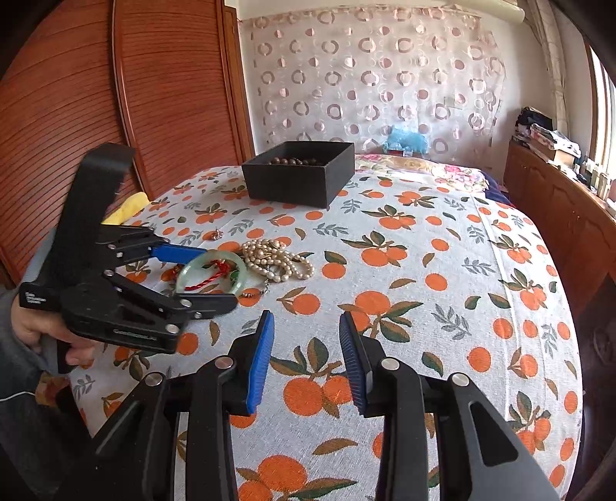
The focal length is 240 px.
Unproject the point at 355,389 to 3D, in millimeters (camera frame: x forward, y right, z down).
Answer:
(76, 18, 47)

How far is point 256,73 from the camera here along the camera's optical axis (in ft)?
5.693

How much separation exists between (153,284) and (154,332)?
0.137 m

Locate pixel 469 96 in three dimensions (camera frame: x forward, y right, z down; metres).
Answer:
(1.228, 1.321, -1.324)

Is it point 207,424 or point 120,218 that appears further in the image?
point 120,218

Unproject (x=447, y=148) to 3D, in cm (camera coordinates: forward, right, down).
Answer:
(160.7, 120.7, -95.2)

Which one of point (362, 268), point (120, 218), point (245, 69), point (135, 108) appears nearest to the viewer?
point (362, 268)

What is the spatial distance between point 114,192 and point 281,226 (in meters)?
0.200

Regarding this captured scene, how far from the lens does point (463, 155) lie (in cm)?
157.2

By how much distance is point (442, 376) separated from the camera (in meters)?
0.125

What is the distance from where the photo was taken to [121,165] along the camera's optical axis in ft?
0.277

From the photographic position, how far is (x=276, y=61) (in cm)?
160.6

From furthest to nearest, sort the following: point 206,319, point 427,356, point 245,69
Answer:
point 245,69 > point 206,319 > point 427,356

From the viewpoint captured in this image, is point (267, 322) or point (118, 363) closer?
point (267, 322)

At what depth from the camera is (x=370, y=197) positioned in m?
0.309

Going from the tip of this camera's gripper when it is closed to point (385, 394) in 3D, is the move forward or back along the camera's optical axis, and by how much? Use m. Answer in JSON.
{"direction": "back", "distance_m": 0.063}

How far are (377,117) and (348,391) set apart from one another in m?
2.143

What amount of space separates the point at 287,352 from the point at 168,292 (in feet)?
0.464

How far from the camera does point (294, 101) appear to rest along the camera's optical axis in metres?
1.844

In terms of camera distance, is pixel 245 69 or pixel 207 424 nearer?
pixel 207 424

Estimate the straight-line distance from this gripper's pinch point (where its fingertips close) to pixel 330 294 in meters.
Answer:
0.066

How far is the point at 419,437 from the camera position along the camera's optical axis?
0.141 ft

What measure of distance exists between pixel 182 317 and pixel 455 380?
15.1 cm

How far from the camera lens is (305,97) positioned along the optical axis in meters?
1.795

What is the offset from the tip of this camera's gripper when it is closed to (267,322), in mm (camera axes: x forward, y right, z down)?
(-22, -19, -7)

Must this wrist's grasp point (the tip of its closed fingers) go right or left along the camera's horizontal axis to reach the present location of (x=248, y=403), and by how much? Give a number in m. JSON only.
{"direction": "left", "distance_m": 0.020}

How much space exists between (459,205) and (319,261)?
225 millimetres
